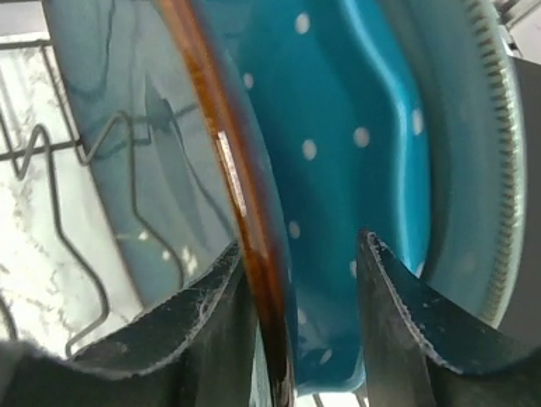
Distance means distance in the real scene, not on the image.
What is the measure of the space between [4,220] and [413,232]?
0.22 m

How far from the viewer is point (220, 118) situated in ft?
0.35

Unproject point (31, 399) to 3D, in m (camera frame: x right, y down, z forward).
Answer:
(-0.016, 0.013, 0.039)

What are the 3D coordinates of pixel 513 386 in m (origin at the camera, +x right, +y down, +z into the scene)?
(0.019, 0.014, 0.042)

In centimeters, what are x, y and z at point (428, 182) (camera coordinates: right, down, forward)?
(4.7, -0.6, 15.8)

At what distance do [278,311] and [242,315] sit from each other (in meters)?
0.01

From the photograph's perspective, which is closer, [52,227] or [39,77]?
[52,227]

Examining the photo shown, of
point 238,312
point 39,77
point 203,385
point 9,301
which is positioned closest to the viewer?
point 203,385

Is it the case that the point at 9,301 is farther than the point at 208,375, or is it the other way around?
the point at 9,301

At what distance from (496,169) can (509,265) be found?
1.09 inches

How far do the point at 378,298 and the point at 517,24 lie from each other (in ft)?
1.79

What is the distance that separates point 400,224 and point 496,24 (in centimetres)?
6.0

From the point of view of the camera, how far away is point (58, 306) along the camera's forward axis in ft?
0.93

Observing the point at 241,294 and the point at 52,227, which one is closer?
the point at 241,294

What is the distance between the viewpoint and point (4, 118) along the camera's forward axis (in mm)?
301

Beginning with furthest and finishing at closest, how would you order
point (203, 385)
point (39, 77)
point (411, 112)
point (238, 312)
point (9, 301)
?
point (39, 77) → point (9, 301) → point (411, 112) → point (238, 312) → point (203, 385)

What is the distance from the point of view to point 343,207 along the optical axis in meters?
0.17

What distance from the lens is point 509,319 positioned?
0.37 meters

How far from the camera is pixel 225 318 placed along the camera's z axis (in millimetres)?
95

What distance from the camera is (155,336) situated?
0.272 ft

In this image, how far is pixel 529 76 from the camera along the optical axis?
48.0 cm

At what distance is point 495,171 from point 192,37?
3.33 inches

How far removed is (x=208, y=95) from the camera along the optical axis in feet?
0.35
